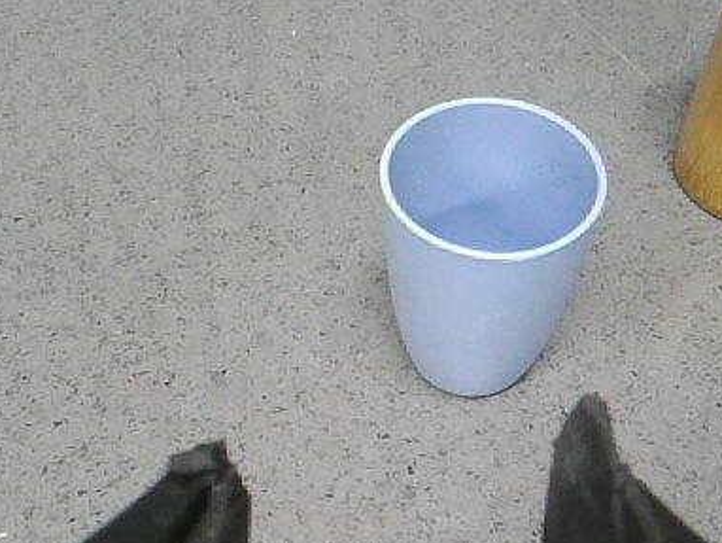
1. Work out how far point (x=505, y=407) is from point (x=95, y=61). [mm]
308
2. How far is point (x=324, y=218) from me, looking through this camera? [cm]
45.0
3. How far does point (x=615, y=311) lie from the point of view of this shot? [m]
0.410
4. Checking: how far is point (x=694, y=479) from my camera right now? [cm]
35.6
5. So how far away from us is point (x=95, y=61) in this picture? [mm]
529
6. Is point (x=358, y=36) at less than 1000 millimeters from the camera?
yes
